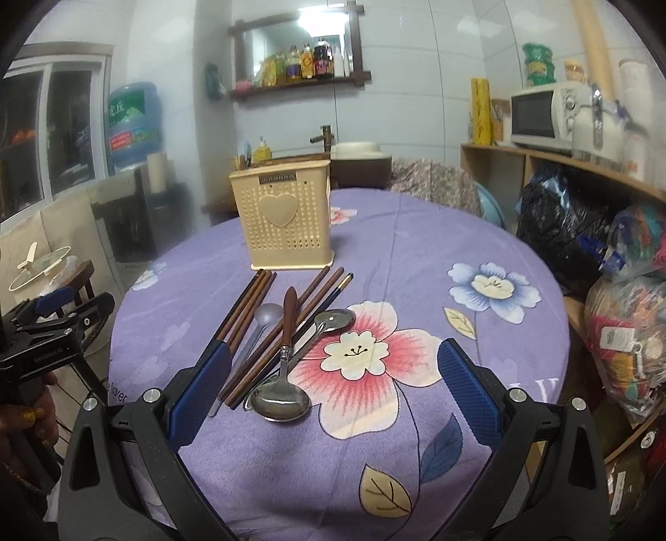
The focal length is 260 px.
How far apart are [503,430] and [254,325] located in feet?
0.876

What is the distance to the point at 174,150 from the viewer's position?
3.080ft

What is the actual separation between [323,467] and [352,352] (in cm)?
11.6

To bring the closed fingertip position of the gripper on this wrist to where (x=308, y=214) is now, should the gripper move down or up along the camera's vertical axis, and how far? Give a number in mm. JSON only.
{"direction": "up", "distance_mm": 111}

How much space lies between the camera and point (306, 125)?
4.031 feet

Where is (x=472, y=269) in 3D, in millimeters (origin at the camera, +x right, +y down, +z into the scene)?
(210, 1, 348)

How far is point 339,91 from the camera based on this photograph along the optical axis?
1.127 metres

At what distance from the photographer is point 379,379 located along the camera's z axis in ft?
0.663

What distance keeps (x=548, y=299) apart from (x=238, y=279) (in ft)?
1.494

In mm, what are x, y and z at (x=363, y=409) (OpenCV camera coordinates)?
(23, 110, 177)

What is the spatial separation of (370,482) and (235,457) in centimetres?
9.6

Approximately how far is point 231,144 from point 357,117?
0.706 m

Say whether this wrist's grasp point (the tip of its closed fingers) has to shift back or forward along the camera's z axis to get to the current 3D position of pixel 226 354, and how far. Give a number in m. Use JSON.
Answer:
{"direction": "back", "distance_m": 0.031}

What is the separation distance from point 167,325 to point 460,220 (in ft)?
1.972

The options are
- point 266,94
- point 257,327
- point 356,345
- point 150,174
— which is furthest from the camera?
point 266,94

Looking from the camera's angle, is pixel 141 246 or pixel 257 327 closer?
pixel 257 327

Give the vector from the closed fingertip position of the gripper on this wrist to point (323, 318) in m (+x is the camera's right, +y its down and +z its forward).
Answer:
(-0.013, 0.018, 0.146)

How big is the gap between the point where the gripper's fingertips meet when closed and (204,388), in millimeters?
71

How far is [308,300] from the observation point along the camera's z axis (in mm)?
316

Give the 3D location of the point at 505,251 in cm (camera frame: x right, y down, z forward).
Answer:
(31.1, -3.2, 39.0)

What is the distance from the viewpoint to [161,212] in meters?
0.880

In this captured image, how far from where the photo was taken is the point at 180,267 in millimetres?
426

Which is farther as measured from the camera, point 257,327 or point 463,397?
point 257,327

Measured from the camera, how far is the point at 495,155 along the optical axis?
1.097 metres

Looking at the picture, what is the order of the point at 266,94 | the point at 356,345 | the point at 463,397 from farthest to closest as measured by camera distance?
the point at 266,94 > the point at 356,345 > the point at 463,397

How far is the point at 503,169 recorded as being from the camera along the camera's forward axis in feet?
3.453
